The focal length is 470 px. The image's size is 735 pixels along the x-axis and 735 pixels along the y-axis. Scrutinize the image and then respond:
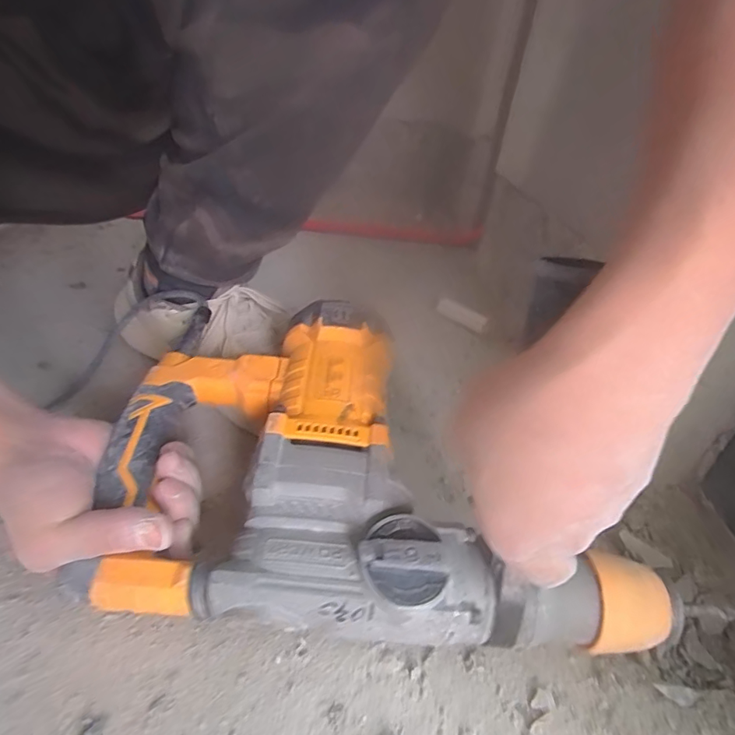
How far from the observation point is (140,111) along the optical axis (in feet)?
1.005

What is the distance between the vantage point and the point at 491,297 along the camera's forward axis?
0.786 meters

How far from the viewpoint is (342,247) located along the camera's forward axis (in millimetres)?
845

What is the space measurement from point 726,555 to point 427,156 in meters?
0.862

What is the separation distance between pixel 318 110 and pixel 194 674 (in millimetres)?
338

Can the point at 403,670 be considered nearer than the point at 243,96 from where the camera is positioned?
No

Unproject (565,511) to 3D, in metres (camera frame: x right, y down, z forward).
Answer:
(0.080, 0.058, 0.191)

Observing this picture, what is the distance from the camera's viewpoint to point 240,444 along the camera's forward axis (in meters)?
0.449

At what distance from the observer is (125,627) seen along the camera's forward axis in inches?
11.74

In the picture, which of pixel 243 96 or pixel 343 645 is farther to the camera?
pixel 343 645

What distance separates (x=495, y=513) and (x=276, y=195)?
235mm

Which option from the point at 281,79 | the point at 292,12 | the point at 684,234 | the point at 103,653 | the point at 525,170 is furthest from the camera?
the point at 525,170

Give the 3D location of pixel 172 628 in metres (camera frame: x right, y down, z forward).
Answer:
(-0.124, 0.166, 0.302)

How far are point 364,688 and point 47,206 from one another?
1.462ft

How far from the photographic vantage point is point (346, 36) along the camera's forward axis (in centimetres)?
24.2

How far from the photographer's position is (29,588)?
1.024 feet

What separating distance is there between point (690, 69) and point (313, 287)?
659 mm

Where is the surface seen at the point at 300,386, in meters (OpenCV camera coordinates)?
(-0.047, 0.013, 0.332)

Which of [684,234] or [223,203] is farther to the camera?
[223,203]

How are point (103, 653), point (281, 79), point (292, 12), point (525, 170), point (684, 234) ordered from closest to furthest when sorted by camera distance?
point (684, 234)
point (292, 12)
point (281, 79)
point (103, 653)
point (525, 170)

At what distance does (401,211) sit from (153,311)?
2.438 ft

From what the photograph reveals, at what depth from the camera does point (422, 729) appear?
0.274 meters

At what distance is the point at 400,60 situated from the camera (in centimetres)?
26.5
